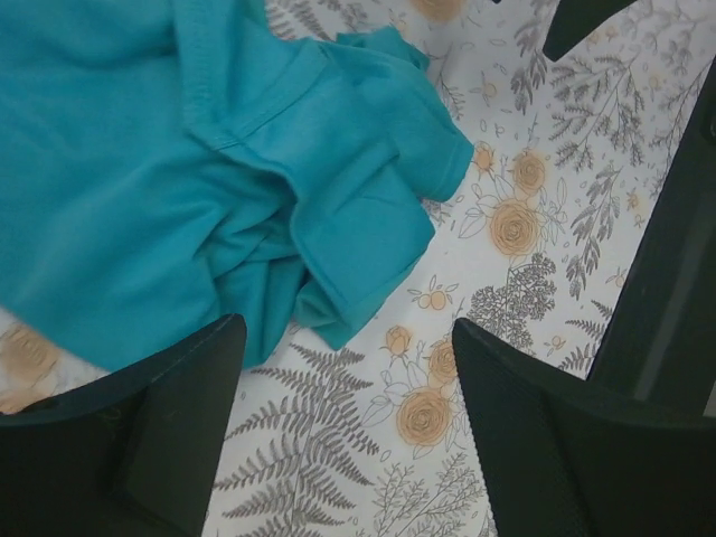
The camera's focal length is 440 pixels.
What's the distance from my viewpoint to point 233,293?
24.0 cm
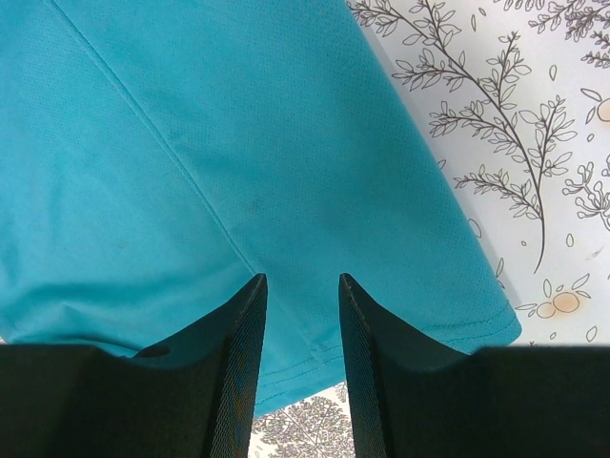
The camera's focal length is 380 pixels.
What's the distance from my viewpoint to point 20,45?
18.8 cm
